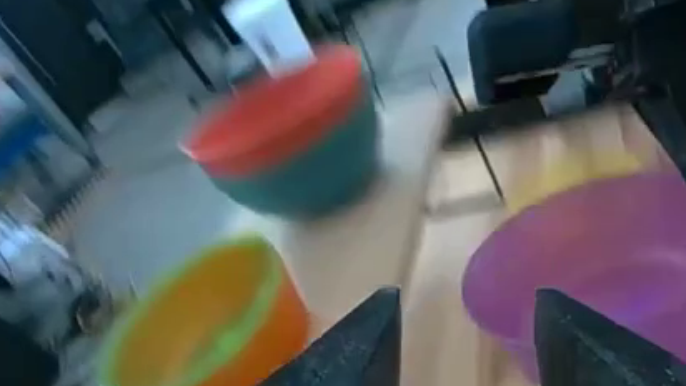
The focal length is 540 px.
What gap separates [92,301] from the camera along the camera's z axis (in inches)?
116.69

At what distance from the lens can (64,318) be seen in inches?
116.34

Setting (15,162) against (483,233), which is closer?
(483,233)

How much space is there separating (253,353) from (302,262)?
0.382 feet

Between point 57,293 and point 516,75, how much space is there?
3.510 m

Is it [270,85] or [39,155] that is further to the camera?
[39,155]

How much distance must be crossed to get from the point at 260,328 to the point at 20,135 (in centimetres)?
517.0

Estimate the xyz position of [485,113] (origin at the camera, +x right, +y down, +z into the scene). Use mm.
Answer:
(192, -106, 713)

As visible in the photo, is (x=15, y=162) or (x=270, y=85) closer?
(x=270, y=85)

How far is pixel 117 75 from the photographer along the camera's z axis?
5.834 meters

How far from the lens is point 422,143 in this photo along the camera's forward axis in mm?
451

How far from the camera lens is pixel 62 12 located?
5.488 m

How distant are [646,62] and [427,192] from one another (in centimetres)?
22.4

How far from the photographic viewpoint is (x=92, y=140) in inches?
215.89

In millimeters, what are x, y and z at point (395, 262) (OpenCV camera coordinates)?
(35, 45, 347)

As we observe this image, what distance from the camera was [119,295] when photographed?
2.882 m

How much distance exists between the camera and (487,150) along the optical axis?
0.664 meters

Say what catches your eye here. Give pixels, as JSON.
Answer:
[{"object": "bowl", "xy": [606, 272]}]
